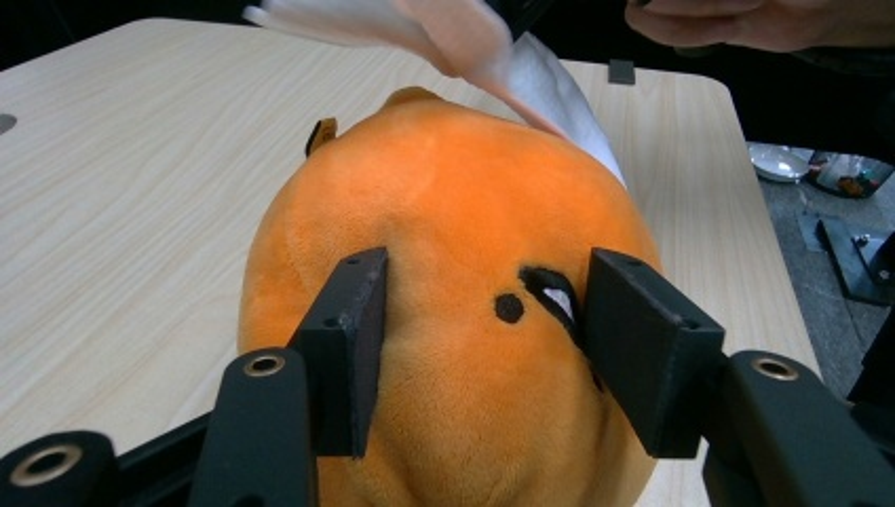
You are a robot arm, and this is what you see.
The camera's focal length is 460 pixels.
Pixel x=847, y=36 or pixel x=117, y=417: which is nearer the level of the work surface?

pixel x=117, y=417

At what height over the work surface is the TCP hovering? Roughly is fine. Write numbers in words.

seventy-four millimetres

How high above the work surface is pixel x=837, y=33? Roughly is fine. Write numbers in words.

ninety-one millimetres

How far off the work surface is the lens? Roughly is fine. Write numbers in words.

one hundred fifty-six millimetres

